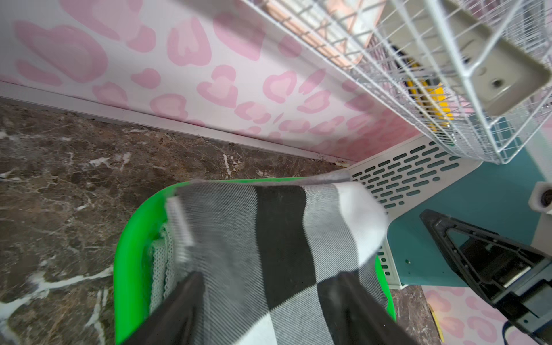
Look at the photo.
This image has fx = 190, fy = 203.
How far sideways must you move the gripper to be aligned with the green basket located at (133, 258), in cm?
Best guess: 10.9cm left.
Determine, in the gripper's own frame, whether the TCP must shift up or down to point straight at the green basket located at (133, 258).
You'd move down.
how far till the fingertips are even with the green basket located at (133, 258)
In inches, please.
About 1.8in.
